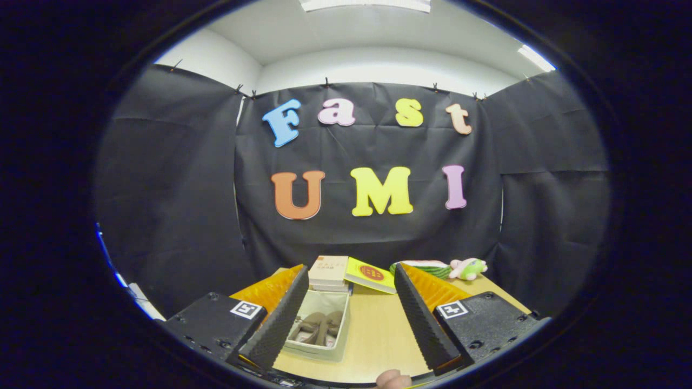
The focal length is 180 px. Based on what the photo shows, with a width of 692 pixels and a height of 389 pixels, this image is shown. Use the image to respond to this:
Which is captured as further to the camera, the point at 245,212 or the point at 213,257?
the point at 245,212

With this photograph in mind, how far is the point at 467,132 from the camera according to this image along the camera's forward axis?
968 mm

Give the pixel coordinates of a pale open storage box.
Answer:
[338, 346]

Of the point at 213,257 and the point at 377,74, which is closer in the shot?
the point at 213,257

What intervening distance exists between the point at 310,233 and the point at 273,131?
849mm

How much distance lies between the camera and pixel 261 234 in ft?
3.374

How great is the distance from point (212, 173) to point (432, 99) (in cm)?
160.5

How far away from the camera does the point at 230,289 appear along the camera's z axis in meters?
0.747

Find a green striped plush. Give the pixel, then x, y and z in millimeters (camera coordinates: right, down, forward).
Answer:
[433,268], at (374, 354, 700)

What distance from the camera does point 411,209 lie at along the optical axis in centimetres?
102.0

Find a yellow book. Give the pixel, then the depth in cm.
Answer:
(371, 275), 73.0 cm

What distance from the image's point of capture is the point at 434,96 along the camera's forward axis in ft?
3.275

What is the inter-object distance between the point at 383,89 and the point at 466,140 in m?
0.713

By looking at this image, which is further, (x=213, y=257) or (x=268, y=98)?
(x=268, y=98)

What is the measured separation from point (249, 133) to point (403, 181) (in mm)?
1150

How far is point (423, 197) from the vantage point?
1.012m

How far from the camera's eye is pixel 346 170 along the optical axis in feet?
3.412

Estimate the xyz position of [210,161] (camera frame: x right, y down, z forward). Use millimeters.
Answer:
(-880, -289, 818)

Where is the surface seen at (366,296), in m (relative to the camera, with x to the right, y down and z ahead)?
(0.064, 0.489, 0.685)

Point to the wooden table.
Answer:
[378,335]

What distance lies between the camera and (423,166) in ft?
3.325
